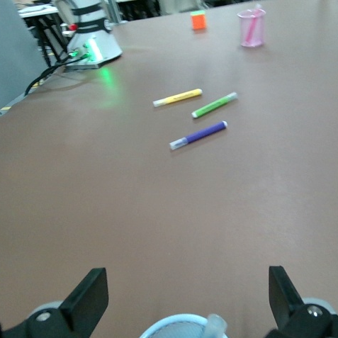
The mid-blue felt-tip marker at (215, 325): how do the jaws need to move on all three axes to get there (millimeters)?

right by 18, down by 68, forward by 44

